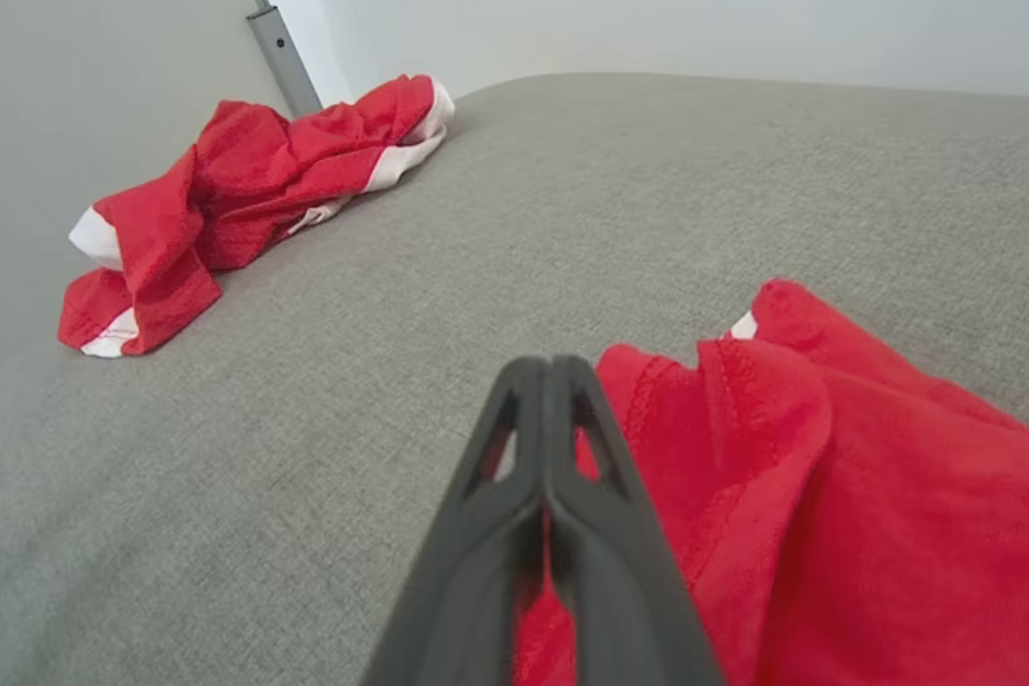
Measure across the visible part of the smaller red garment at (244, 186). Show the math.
Physical span ~ 22.9 cm
Endpoints: (63, 311), (404, 77)
Span in pixels = sqrt((404 - 63)**2 + (311 - 77)**2) = 414 px
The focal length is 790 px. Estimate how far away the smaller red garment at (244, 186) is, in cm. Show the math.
Distance from the camera = focal length * physical span / span in pixels = 790 * 22.9 / 414 = 43.7 cm
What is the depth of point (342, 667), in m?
0.187
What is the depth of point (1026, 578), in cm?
11.9
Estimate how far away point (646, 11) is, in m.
0.664
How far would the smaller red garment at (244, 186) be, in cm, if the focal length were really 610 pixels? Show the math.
Distance from the camera = focal length * physical span / span in pixels = 610 * 22.9 / 414 = 33.7 cm
